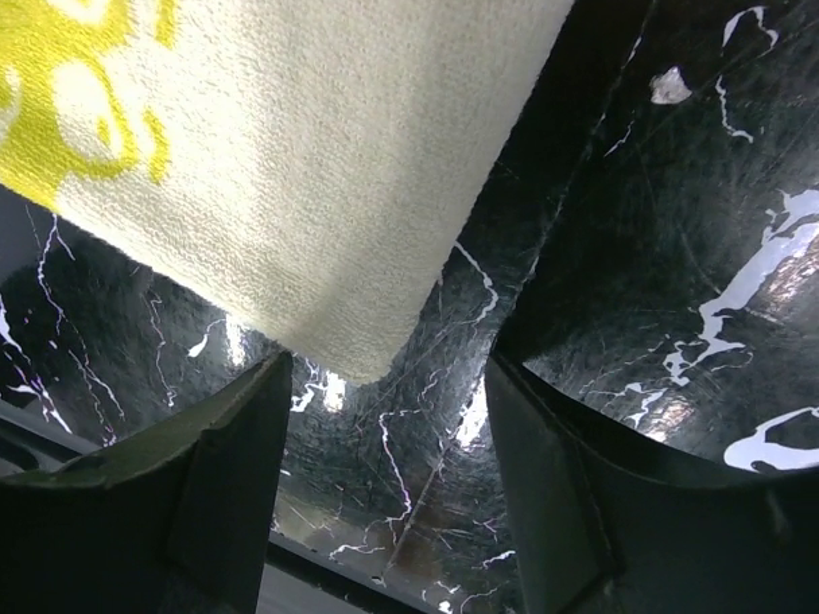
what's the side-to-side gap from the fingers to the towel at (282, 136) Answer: Left: 21 millimetres.
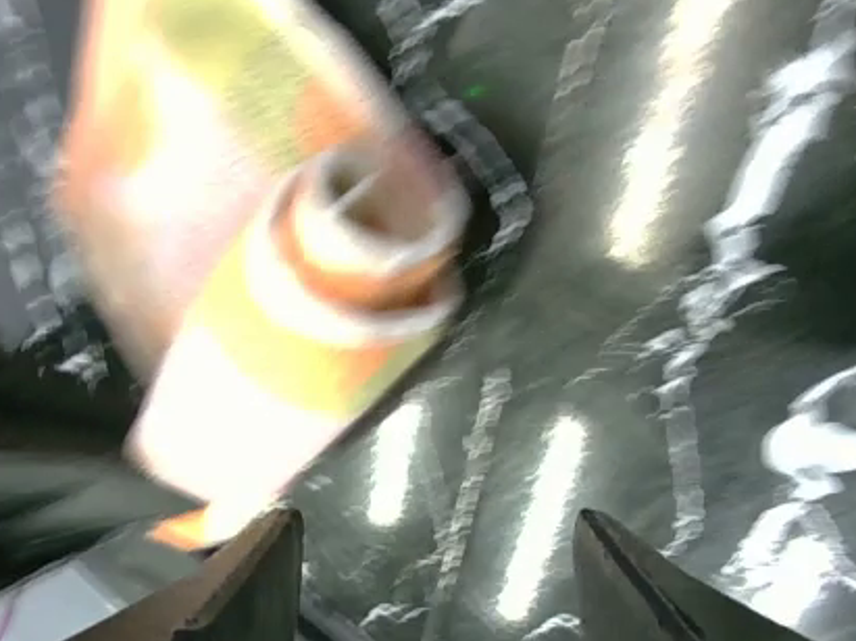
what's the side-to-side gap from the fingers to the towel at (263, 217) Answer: Left: 37 millimetres.
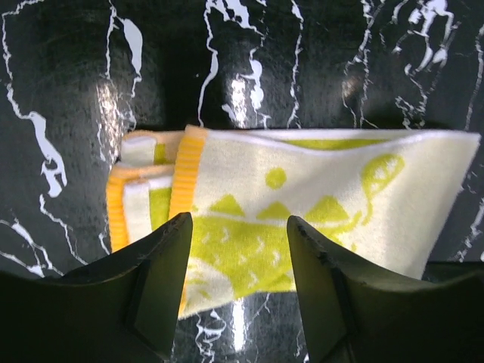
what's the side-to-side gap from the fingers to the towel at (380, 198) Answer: Right: 103 millimetres.
